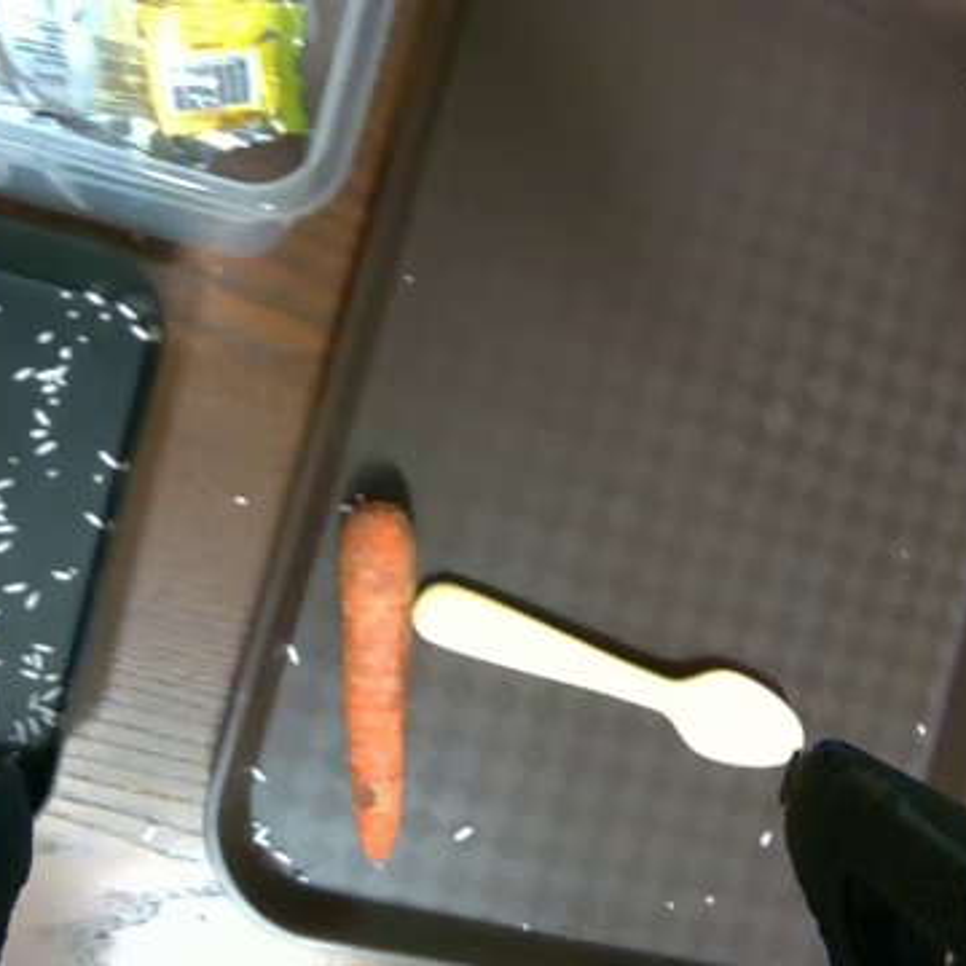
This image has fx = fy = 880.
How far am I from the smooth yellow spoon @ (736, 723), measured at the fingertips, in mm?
285mm.

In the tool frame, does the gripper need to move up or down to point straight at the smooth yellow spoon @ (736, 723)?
Down.

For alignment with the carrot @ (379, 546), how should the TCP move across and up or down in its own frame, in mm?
Left by 7mm, down by 74mm.

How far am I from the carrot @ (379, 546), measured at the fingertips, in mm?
196mm.

